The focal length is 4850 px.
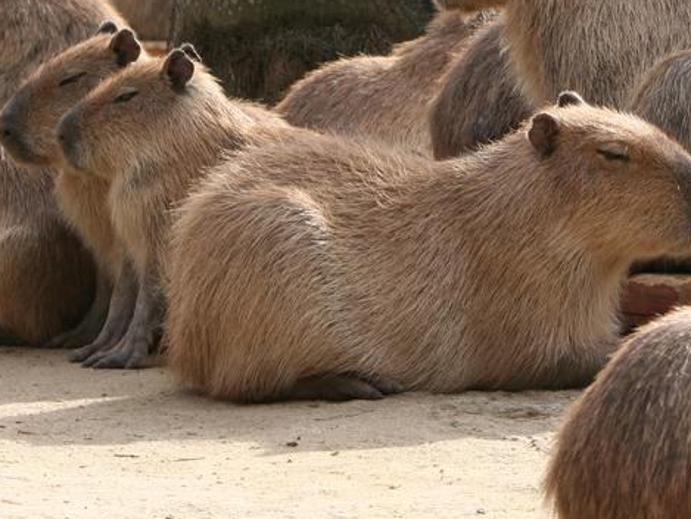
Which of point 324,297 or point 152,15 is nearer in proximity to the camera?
point 324,297

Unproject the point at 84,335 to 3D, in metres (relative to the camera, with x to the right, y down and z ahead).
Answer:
(-0.71, 0.21, 13.16)

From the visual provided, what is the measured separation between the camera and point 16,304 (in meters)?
13.1

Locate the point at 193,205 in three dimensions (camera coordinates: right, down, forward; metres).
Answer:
(-0.36, -0.13, 11.61)

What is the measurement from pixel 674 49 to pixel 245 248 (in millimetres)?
1371

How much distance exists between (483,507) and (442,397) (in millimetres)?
2153

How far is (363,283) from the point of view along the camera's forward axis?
11.3 m

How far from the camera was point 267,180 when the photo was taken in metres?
11.6

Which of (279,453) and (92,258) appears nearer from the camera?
(279,453)

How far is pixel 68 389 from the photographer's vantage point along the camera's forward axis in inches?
460

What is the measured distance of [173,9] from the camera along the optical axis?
17195 millimetres

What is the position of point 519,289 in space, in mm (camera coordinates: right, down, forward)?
(403, 70, 11246)

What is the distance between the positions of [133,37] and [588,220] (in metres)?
2.24

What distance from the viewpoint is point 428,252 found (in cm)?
1135

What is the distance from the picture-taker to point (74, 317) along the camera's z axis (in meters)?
13.4

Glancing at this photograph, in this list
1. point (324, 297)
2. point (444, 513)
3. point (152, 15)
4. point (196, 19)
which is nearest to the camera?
point (444, 513)

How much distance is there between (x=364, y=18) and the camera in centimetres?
1632

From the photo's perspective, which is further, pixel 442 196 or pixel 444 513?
pixel 442 196

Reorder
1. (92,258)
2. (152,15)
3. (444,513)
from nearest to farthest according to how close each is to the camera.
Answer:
(444,513), (92,258), (152,15)

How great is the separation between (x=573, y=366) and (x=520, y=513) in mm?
2309

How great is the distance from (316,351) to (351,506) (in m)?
2.12

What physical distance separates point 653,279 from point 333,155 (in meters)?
0.84

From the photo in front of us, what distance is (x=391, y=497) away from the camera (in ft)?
30.3
